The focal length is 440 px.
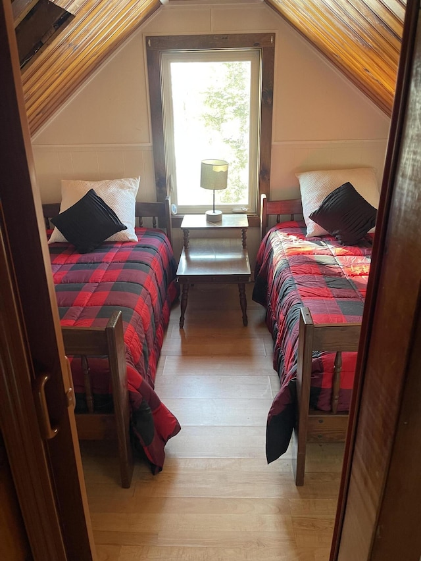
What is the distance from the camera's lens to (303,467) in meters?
2.01

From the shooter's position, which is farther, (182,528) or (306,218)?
(306,218)

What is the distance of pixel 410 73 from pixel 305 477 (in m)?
1.90

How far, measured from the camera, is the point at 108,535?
183cm

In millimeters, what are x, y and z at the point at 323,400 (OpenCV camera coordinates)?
(501, 532, 1944)

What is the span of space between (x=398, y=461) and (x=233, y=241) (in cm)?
314

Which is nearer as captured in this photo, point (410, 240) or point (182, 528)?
point (410, 240)

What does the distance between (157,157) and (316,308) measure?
6.77ft

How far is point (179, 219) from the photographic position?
3.88 meters

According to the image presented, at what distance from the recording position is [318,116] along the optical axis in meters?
3.55

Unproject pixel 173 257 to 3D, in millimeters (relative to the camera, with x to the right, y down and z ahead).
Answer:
(-317, -200, 3820)

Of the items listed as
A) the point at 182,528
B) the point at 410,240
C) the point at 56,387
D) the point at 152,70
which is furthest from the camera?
the point at 152,70

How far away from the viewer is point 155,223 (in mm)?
3791

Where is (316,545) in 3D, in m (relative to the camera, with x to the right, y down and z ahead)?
(0.42, 1.06, 1.77)

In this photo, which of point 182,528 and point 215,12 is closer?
point 182,528

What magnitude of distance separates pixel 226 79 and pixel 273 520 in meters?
3.12

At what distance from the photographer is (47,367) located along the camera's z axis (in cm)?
92

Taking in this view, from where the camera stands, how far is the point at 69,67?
9.42ft

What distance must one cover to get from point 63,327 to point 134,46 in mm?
2574

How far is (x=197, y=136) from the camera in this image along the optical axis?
12.2 feet

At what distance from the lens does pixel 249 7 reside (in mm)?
3283

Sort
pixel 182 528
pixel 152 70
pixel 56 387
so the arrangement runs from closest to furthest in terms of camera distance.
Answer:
1. pixel 56 387
2. pixel 182 528
3. pixel 152 70

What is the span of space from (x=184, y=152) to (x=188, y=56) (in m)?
0.73
